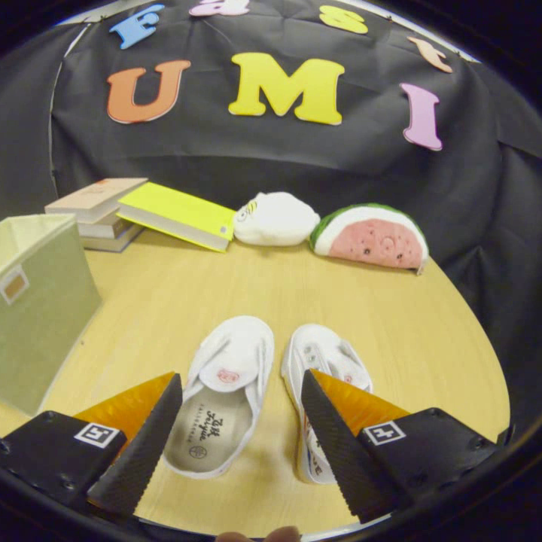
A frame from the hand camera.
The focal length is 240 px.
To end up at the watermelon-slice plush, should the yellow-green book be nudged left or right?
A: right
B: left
A
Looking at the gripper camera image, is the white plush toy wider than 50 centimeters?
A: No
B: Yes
A
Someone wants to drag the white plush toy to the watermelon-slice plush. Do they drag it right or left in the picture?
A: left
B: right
B
